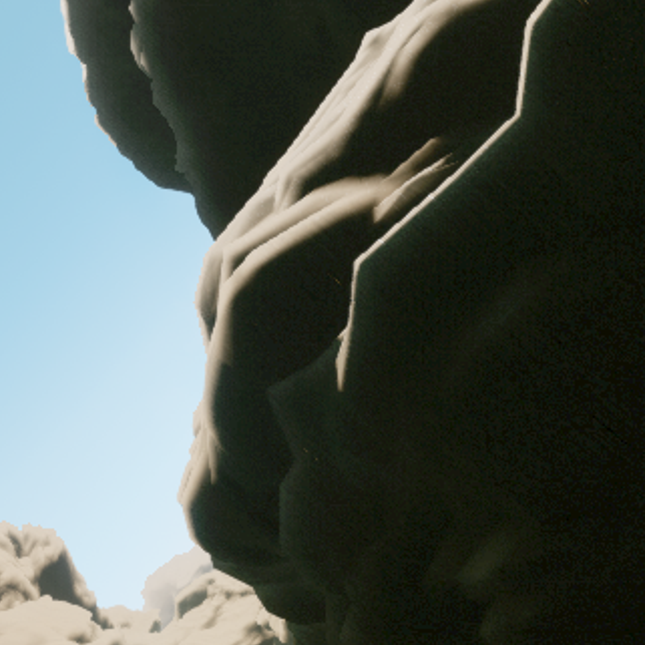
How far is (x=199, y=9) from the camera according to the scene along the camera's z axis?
22.5 meters

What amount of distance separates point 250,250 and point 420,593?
11.1 feet

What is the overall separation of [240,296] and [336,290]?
0.88 meters

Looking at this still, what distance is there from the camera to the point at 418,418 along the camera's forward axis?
404cm

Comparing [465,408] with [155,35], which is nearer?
[465,408]

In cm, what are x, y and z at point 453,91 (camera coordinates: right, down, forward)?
(122, -207, 597)

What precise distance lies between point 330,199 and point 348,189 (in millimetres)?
186

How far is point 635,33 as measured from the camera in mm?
3259

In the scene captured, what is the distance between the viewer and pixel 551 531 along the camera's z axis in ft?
12.5

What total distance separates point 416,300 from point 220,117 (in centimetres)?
2097

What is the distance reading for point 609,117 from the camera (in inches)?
136

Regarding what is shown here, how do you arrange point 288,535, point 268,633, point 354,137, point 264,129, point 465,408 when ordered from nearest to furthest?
point 465,408 < point 288,535 < point 354,137 < point 264,129 < point 268,633

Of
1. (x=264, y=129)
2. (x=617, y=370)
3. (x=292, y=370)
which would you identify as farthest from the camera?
(x=264, y=129)

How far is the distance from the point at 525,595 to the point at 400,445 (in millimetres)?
1243

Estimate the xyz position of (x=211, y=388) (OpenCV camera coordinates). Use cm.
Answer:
(-102, 66, 630)

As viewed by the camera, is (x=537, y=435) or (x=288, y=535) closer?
(x=537, y=435)

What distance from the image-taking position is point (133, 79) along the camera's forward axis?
49.1m

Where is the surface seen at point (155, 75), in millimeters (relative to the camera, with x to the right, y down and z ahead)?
(-5565, -8405, 24166)

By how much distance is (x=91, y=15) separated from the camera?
159 feet

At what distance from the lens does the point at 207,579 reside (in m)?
53.6

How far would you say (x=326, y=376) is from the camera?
4841mm

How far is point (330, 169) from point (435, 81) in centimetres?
127

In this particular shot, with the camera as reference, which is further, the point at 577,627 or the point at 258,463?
the point at 258,463
